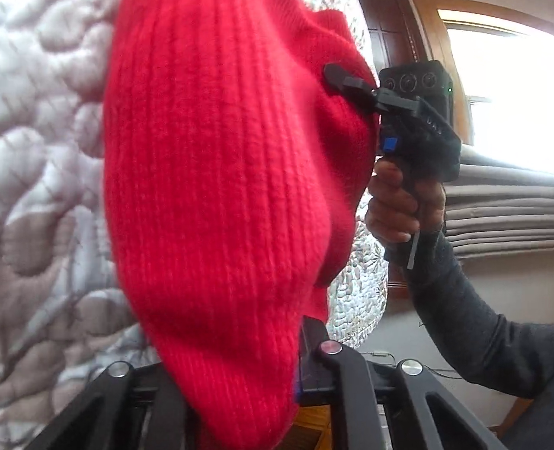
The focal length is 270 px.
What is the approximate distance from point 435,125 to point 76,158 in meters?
0.22

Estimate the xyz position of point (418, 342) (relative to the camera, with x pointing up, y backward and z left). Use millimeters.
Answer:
(-646, -1225, -800)

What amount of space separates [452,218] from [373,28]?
105.4 centimetres

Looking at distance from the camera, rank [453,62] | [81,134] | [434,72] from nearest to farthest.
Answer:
[81,134] < [434,72] < [453,62]

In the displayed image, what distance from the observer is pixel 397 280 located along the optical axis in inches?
45.78

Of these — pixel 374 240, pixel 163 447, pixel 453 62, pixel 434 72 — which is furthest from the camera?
pixel 453 62

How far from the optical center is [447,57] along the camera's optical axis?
103.9cm

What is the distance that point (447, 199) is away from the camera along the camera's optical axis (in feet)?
3.46

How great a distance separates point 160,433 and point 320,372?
5.3cm

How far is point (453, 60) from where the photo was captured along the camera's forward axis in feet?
3.39

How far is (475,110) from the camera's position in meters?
1.11

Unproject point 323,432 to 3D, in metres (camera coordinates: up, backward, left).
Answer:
(-1.111, -1.090, -0.268)

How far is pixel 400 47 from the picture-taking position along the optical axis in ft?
3.47

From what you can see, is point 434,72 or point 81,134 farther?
point 434,72

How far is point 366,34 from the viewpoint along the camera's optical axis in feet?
1.18

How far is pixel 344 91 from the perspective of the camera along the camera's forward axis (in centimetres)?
17.9

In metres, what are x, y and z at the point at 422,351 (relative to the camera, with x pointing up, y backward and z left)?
(-0.704, -1.208, -0.827)

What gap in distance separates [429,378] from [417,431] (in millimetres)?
23

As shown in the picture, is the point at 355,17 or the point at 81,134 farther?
the point at 355,17

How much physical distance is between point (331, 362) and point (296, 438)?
1533mm

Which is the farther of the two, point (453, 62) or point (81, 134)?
point (453, 62)

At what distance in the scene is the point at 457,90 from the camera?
106.7 cm

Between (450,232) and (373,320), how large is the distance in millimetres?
684
